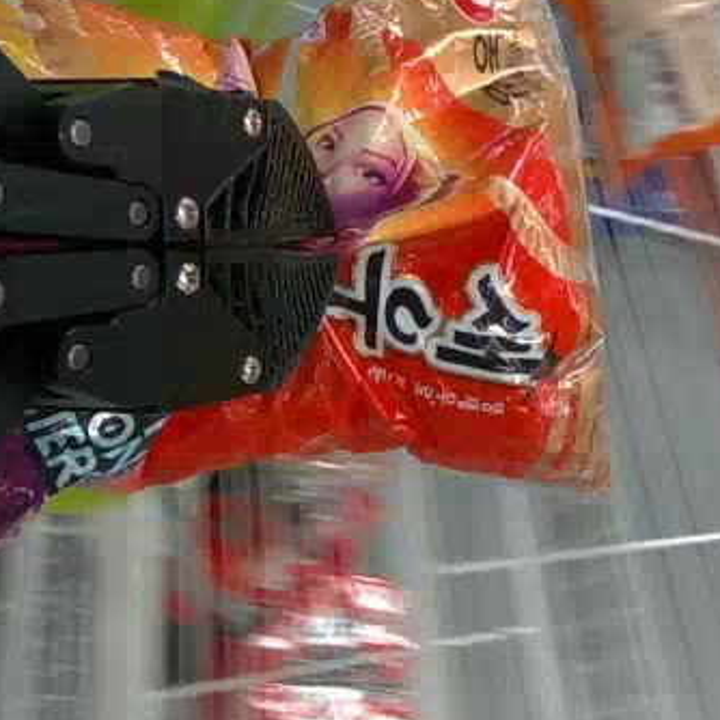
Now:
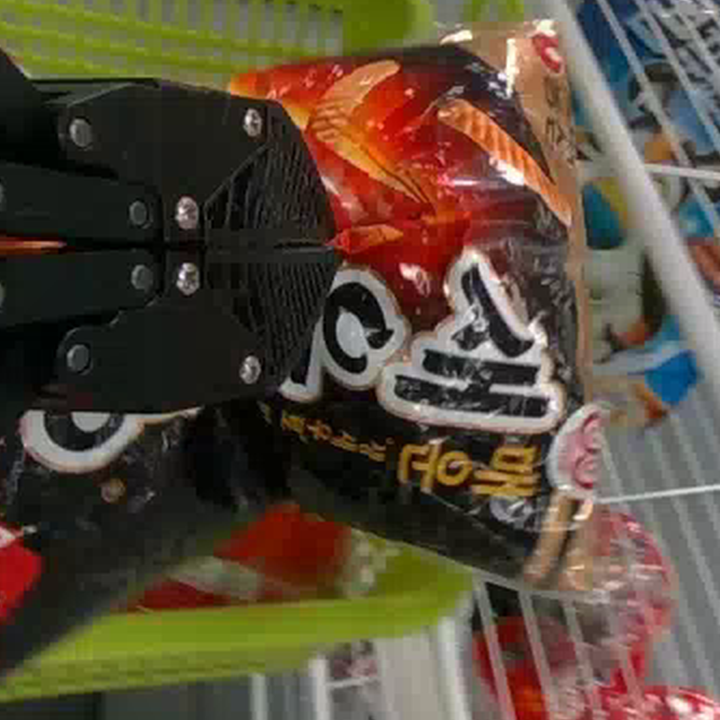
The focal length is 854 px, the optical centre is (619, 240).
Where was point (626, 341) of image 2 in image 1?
hidden
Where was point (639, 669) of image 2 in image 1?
[337, 555]
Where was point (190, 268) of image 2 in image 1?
on the gripper
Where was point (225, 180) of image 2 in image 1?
on the gripper
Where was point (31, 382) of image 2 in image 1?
on the gripper
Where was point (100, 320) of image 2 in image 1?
on the gripper
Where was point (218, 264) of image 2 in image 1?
on the gripper
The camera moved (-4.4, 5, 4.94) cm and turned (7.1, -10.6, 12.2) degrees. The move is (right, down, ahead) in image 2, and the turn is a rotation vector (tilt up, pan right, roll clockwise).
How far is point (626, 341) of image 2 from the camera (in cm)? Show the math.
In image 1: hidden, so can't triangulate
Depth by eye ≈ 51.4 cm
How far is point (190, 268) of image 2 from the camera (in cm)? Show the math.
In image 1: it moves with the camera, so can't triangulate
Depth by eye ≈ 13.2 cm
